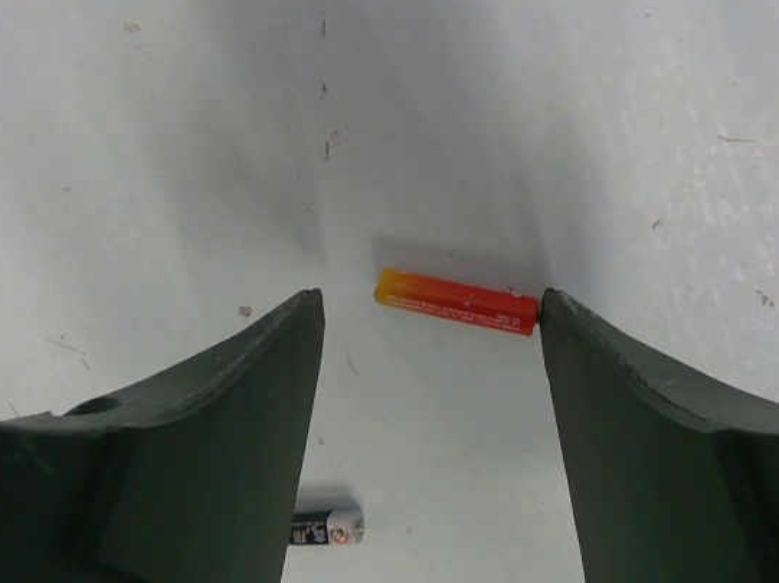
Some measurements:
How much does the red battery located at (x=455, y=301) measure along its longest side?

~4.4 centimetres.

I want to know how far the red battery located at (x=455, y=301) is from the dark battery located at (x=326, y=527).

~8.7 centimetres.

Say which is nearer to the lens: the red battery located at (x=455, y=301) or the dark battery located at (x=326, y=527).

The red battery.

